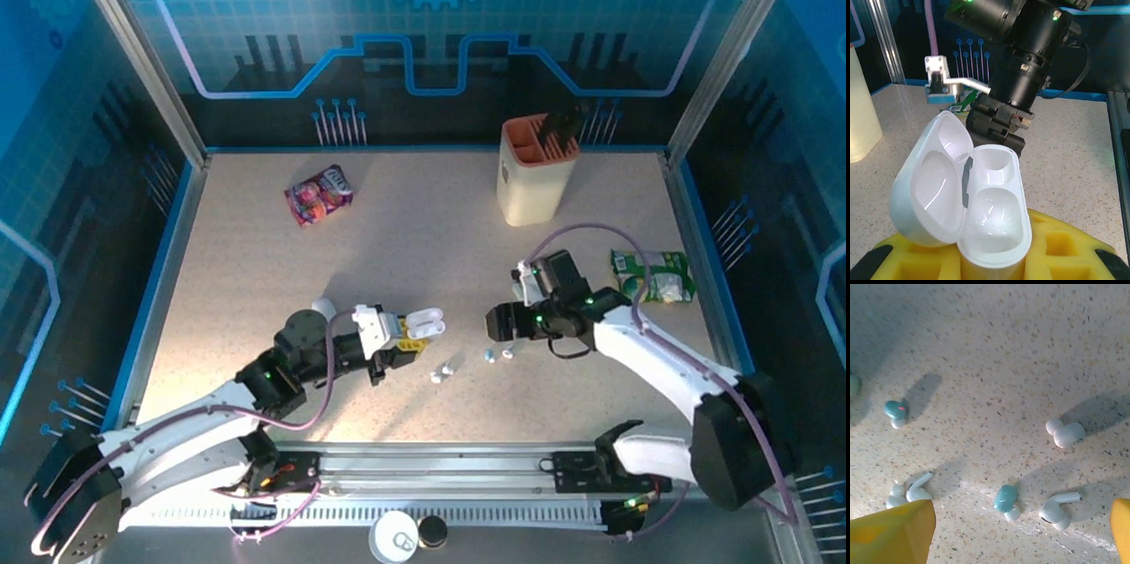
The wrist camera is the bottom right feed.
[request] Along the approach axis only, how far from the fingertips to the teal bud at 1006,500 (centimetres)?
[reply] About 5.8 centimetres.
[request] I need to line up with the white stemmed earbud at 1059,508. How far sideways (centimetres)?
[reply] Right 2.6 centimetres.
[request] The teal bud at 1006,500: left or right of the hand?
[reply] Left.
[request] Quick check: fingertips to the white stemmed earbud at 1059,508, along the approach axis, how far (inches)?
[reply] About 1.9 inches.
